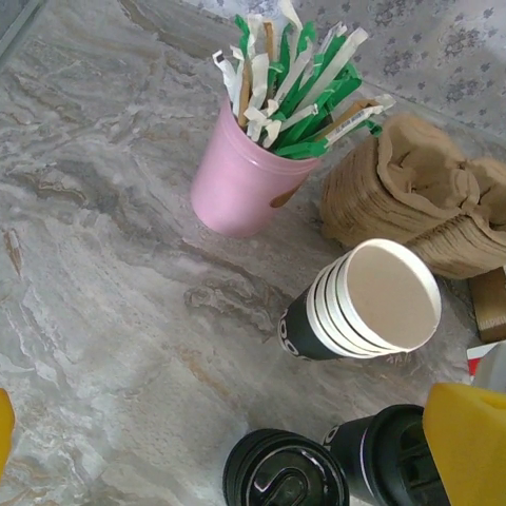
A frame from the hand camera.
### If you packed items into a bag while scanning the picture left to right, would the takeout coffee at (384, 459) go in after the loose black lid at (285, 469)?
yes

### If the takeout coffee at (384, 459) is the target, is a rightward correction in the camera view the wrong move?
no

